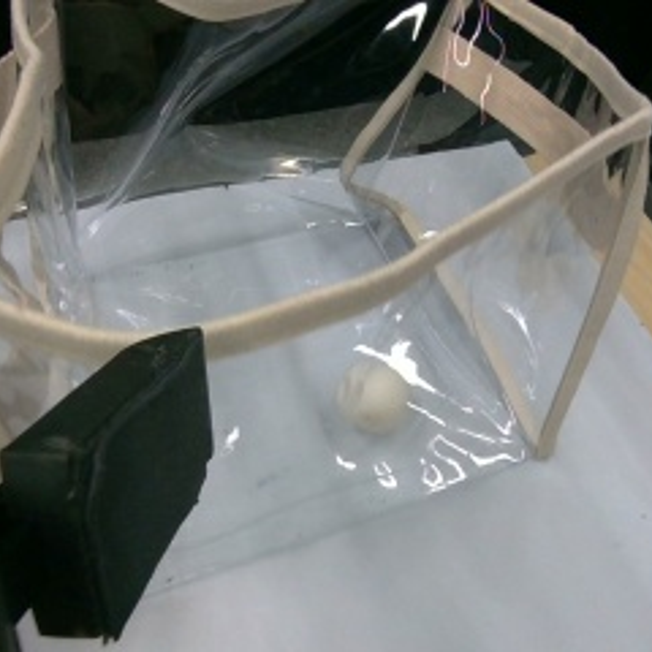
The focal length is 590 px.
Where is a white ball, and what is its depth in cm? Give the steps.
Pixel: (373, 395)
Edge pixels: (338, 397), (408, 397)
Apparent size = 408 - 338 = 70 px
Physical size ≈ 4.2 cm
Distance = focal length * physical size / apparent size = 590 * 4.2 / 70 = 35.4 cm
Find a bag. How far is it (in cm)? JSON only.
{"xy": [381, 232], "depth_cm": 42.9}
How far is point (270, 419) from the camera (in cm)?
33.8
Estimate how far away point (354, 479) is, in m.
0.325
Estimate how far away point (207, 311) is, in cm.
37.3
